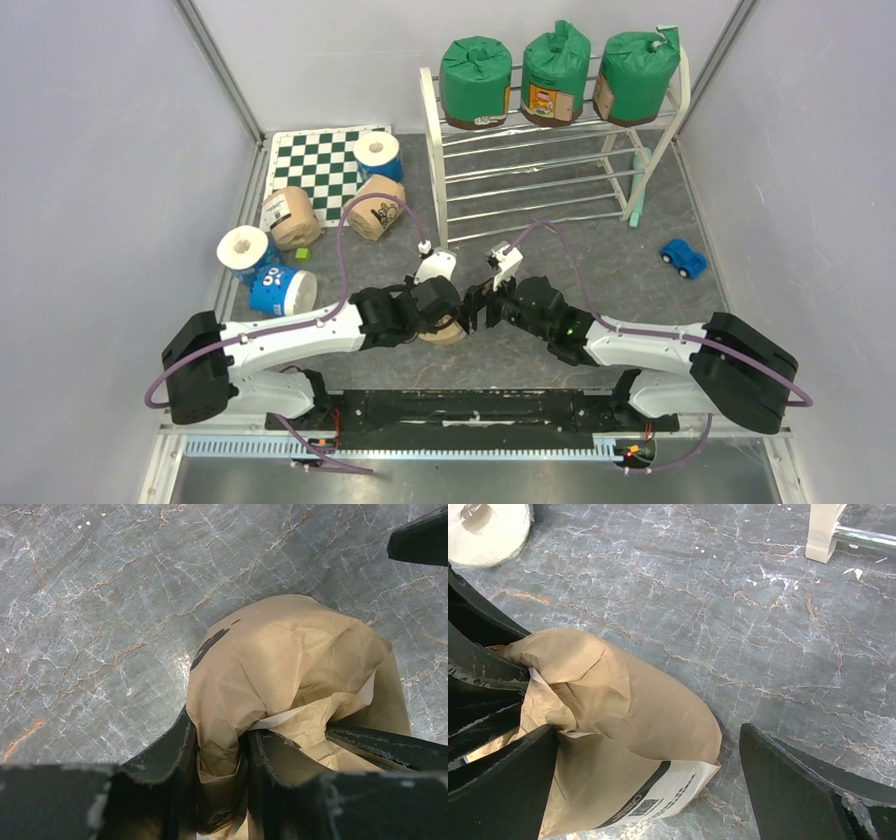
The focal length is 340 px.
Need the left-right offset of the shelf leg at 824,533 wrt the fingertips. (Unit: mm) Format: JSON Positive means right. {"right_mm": 119}
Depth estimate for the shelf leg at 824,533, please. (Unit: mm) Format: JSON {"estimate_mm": 232}
